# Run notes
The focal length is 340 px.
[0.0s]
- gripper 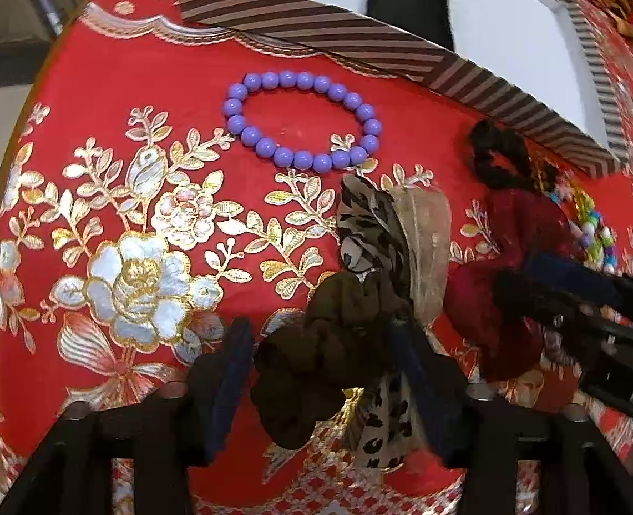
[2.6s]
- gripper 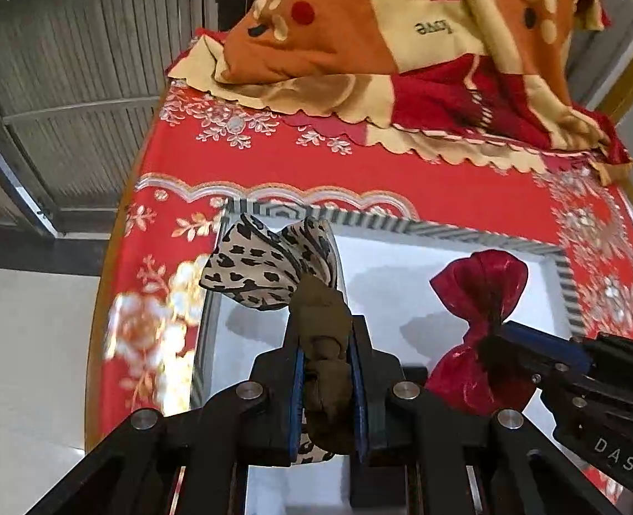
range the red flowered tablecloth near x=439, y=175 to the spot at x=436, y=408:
12.8 inches
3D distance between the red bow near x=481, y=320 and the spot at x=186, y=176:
10.6 inches
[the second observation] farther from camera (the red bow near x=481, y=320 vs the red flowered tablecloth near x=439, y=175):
the red flowered tablecloth
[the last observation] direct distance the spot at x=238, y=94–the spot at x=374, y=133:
6.4 inches
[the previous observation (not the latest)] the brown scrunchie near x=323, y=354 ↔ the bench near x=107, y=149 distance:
5.4 inches
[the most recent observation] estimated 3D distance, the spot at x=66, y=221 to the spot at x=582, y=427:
55.1 inches
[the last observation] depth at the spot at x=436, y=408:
2.8 inches
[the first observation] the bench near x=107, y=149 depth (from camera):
5.4 inches
